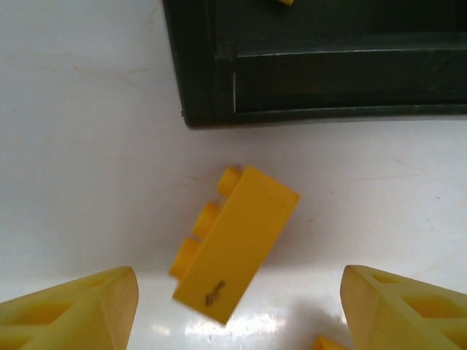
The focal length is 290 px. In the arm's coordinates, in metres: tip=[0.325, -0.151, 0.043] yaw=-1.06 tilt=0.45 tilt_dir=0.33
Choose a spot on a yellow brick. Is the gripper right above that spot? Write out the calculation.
Yellow brick: at (237, 244)
Where the gripper would land: (238, 281)
Offset right in the image ≈ -0.001 m
Offset up in the image ≈ 0.013 m
Image right, in the arm's axes = (cos(yaw), sin(yaw)) = (cos(-1.06), sin(-1.06)) = (0.489, -0.872)
Image up, in the arm's axes = (-sin(yaw), cos(yaw)) = (0.872, 0.489)
Move = offset right × image right + offset up × image up = -0.001 × (0.489, -0.872) + 0.013 × (0.872, 0.489) = (0.011, 0.007) m
Target = tip + move = (0.325, -0.151) + (0.011, 0.007) = (0.336, -0.144) m
Distance to move = √(0.011² + 0.007²) = 0.013 m
Lined up (within 0.02 m)? 0.013 < 0.02, so yes
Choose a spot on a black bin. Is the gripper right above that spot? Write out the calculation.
Black bin: at (328, 65)
Where the gripper would land: (238, 281)
Offset right in the image ≈ 0.023 m
Offset up in the image ≈ 0.064 m
Image right, in the arm's axes = (cos(yaw), sin(yaw)) = (cos(-1.06), sin(-1.06)) = (0.489, -0.872)
Image up, in the arm's axes = (-sin(yaw), cos(yaw)) = (0.872, 0.489)
Move = offset right × image right + offset up × image up = 0.023 × (0.489, -0.872) + 0.064 × (0.872, 0.489) = (0.067, 0.011) m
Target = tip + move = (0.325, -0.151) + (0.067, 0.011) = (0.392, -0.140) m
Distance to move = √(0.067² + 0.011²) = 0.068 m
Lined up (within 0.02 m)? 0.068 ≥ 0.02, so no
